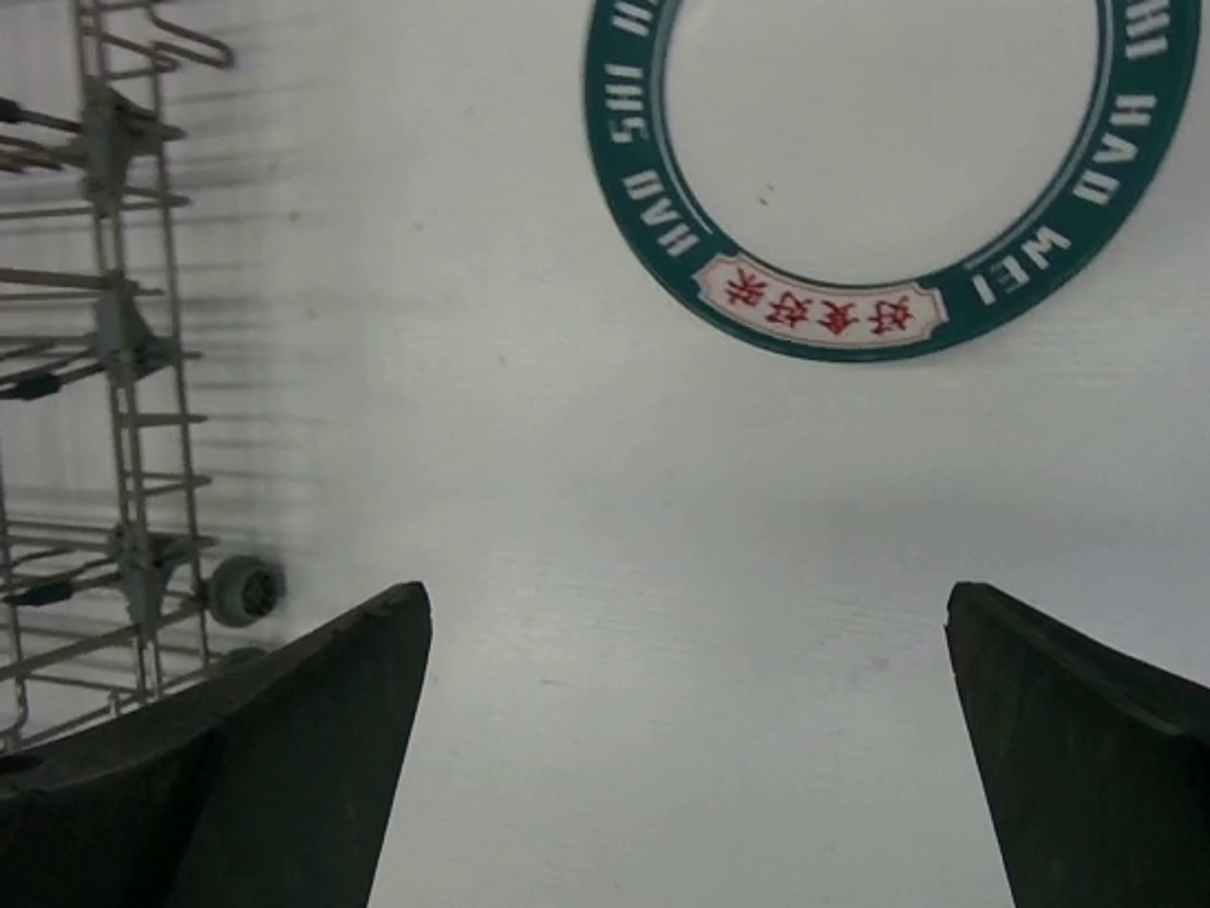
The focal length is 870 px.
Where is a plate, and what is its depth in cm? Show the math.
Position in the image: (884, 89)
Edge pixels: (590, 148), (1166, 148)
Size in the image = 1166 - 590 = 576 px
Physical size ≈ 19.5 cm
Distance = focal length * physical size / size in the image = 870 * 19.5 / 576 = 29.5 cm
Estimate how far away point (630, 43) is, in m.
0.328
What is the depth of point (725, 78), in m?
0.332
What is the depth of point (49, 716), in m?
0.500
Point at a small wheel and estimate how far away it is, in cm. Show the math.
Position in the image: (246, 588)
Edge pixels: (208, 592), (283, 592)
Size in the image = 283 - 208 = 75 px
Physical size ≈ 3.6 cm
Distance = focal length * physical size / size in the image = 870 * 3.6 / 75 = 41.8 cm
